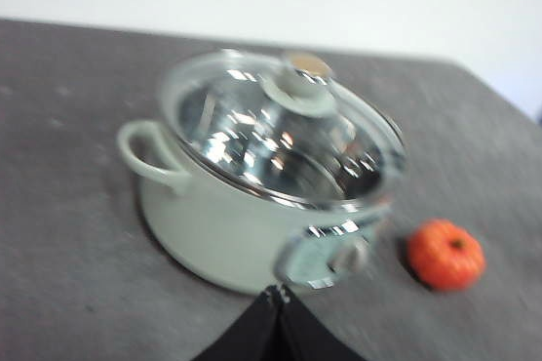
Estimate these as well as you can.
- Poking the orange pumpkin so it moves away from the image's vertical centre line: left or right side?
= left
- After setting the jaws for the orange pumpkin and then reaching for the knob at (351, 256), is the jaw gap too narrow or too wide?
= too wide
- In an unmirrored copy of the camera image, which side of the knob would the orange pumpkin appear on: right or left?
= right
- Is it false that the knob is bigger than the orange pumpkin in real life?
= yes
